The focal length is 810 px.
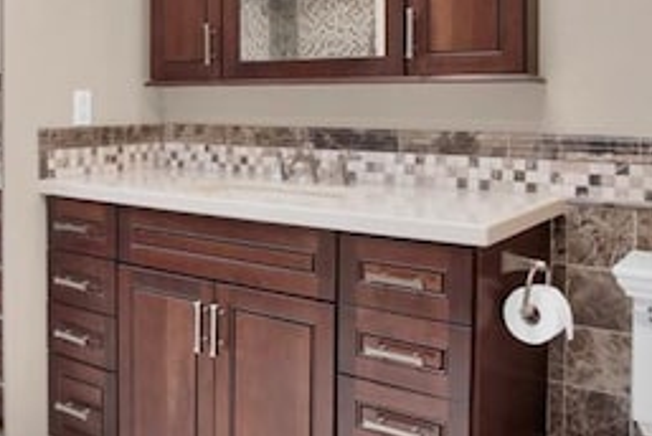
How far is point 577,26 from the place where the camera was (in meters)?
2.45

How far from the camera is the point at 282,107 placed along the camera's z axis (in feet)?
9.69

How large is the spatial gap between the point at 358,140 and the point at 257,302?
31.1 inches

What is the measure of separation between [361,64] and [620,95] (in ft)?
2.36

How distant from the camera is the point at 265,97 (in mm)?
2981

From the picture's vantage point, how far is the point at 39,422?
9.05ft

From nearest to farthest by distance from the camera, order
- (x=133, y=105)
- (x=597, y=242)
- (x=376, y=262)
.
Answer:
1. (x=376, y=262)
2. (x=597, y=242)
3. (x=133, y=105)

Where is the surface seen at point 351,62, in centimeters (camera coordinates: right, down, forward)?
(8, -51, 264)

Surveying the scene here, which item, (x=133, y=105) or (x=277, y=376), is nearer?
(x=277, y=376)

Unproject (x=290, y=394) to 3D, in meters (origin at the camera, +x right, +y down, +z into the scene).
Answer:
(-0.11, 0.45, 2.24)

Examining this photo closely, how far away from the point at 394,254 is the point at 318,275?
0.21 metres

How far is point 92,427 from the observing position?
2.66 metres

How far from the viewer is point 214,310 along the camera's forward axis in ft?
7.65

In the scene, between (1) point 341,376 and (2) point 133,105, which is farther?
(2) point 133,105

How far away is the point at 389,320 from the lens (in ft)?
6.84

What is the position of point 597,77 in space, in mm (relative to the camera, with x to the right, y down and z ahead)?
(739, -408, 2447)

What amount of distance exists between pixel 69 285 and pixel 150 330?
0.39 m

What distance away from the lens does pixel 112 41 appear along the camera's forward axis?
2903 millimetres

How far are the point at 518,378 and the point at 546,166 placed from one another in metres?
0.62

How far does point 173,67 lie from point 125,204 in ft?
2.46

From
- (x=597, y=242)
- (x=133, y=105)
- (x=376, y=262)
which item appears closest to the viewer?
(x=376, y=262)

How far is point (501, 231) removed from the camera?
2008mm

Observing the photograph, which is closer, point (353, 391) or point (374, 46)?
point (353, 391)
